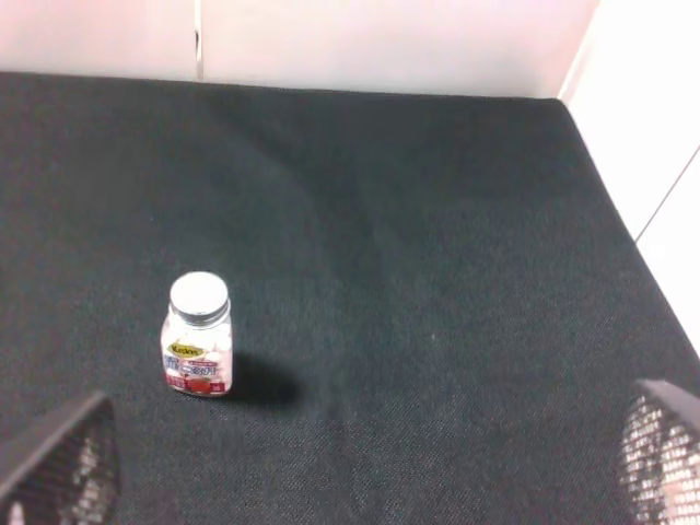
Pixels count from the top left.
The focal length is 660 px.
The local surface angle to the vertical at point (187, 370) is 0 deg.
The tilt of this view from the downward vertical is 43 deg.
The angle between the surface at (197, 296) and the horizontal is 2 deg.
